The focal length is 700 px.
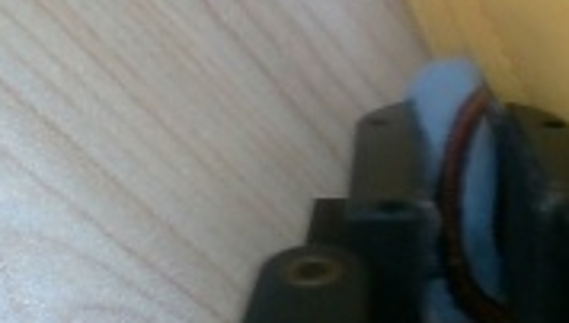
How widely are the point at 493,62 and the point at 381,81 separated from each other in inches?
0.86

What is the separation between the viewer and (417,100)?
0.103 metres

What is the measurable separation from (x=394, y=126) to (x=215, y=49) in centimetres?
4.0

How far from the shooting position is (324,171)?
0.385 ft

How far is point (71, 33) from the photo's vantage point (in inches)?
4.69

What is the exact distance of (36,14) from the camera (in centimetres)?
11.9

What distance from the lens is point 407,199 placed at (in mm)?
77

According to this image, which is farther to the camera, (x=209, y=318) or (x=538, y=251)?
(x=209, y=318)

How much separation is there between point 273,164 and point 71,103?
34 millimetres

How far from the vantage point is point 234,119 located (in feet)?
0.387

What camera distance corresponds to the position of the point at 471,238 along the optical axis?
0.092 meters

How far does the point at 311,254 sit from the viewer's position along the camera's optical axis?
0.247 feet

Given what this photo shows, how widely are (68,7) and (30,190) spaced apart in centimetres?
3.0

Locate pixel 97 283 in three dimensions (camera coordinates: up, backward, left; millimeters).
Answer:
(-19, -113, 28)

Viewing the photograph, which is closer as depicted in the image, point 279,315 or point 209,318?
point 279,315

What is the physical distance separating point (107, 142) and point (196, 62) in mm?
19

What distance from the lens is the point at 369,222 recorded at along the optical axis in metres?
0.075

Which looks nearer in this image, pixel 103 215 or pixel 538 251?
pixel 538 251

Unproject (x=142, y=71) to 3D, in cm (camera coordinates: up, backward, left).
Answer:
(1.5, -11.9, 2.3)

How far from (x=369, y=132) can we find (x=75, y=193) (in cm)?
4.9

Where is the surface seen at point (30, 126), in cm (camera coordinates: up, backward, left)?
(0.6, -11.7, 3.9)
